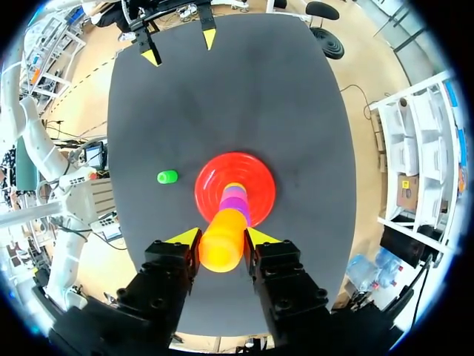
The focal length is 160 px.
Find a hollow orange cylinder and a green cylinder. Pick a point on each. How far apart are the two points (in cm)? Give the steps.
Hollow orange cylinder: pixel (221, 245), depth ~ 9.2 cm
Green cylinder: pixel (167, 177), depth ~ 29.6 cm
Gap across the image ~ 12.3 cm
Depth gap = 29.6 - 9.2 = 20.4 cm
Total distance = sqrt(gap across the image**2 + depth gap**2) = sqrt(12.3**2 + 20.4**2) = 23.8 cm
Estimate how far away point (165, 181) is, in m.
0.29
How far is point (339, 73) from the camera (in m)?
0.93
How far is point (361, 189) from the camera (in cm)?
97.4
